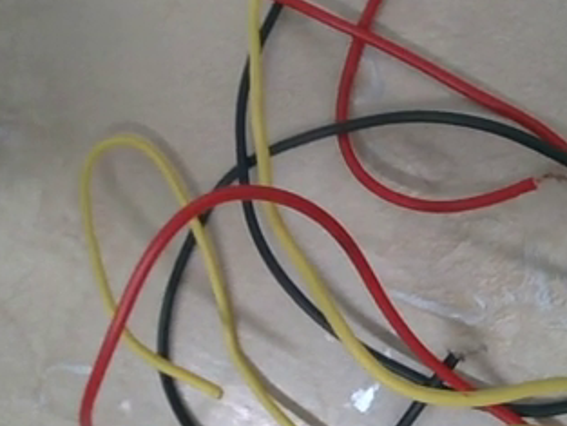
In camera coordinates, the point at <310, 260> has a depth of 20 centimetres.
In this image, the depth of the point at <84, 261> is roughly 24 centimetres.
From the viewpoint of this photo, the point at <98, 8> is 23 centimetres away.
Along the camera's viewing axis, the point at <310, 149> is 20 centimetres out.
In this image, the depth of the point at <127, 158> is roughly 23 centimetres.
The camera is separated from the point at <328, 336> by 20 centimetres.
